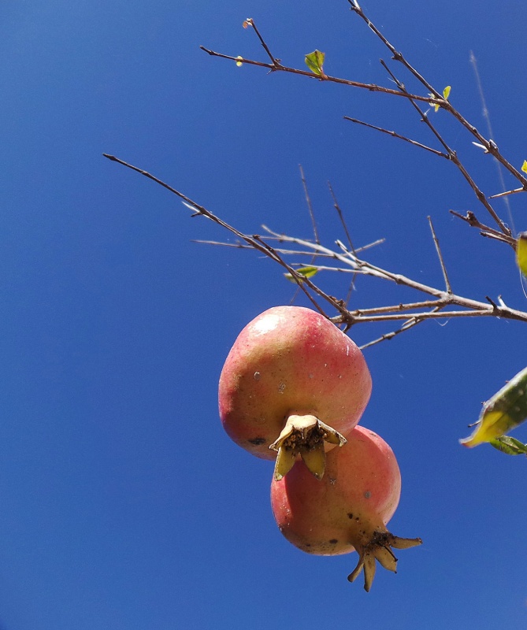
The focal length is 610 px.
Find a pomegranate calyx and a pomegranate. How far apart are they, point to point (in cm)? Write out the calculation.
Pomegranate calyx: pixel (304, 444), depth ≈ 29.5 cm
Pomegranate: pixel (293, 388), depth ≈ 29.8 cm
Difference across the image ≈ 2.7 cm
Depth difference = 29.8 - 29.5 = 0.3 cm
Straight-line distance = sqrt(difference across the image^2 + depth difference^2) = sqrt(2.7^2 + 0.3^2) = 2.7 cm
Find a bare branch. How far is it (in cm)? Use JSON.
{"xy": [398, 136], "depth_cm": 35.9}
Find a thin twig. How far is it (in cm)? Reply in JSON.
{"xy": [317, 77], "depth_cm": 35.8}
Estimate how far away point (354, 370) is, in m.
0.313
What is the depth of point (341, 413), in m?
0.312
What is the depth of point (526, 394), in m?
0.191
